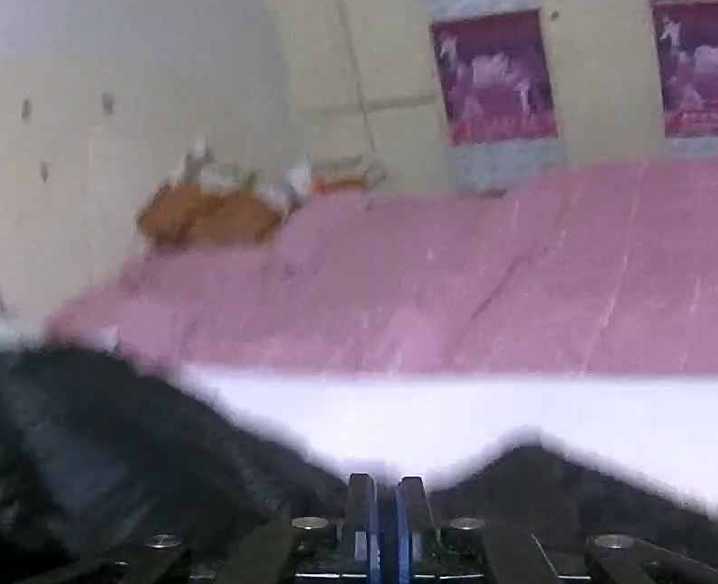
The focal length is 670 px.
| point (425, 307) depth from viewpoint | 3.7 ft |
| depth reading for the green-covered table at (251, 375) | can't see any green-covered table |
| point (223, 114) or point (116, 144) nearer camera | point (116, 144) |
